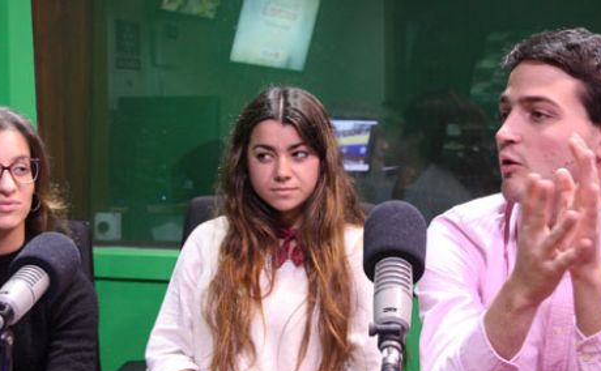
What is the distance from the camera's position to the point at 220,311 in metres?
2.35

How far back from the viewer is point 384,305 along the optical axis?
1.24 metres

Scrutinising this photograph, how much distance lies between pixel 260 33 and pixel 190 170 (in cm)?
55

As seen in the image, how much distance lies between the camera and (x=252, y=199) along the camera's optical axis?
250 cm

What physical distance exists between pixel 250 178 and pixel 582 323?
119 cm

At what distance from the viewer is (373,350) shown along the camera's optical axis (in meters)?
2.29

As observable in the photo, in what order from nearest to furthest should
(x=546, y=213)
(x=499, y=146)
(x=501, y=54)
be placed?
(x=546, y=213) < (x=499, y=146) < (x=501, y=54)

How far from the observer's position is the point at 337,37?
3246 mm

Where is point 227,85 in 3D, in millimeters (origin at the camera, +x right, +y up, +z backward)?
(-255, 351, -3336)

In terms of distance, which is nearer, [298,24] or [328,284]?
[328,284]

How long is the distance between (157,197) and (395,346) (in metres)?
2.32

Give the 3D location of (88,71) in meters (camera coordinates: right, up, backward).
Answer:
(-0.78, 0.42, -3.46)

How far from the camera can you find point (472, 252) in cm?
182

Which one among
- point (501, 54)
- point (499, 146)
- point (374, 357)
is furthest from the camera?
point (501, 54)

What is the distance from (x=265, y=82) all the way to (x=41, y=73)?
0.80 metres

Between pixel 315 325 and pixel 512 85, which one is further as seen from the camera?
pixel 315 325

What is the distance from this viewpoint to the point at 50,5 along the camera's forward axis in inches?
133

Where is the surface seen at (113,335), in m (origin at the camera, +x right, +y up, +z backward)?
(-0.64, -0.51, -3.22)

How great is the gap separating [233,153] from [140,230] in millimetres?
1002

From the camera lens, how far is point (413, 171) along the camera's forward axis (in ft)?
10.4

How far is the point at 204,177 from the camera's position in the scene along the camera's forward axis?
338 cm

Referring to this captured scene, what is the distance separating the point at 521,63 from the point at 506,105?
0.09 metres

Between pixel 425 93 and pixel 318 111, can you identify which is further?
pixel 425 93
